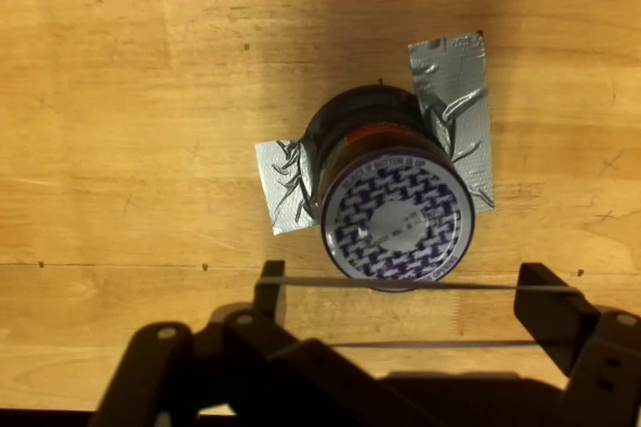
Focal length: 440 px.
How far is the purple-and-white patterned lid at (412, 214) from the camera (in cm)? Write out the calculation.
Actual size ≈ 6.3 cm
Opposite edges: (322, 210), (474, 217)
Size in the image = √((474 - 322)² + (217 - 210)²) = 152 px
Distance from the camera = focal length · actual size / size in the image = 440 · 6.3 / 152 = 18.2 cm
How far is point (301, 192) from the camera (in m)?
0.320
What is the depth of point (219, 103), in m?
0.301
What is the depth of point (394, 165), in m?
0.170
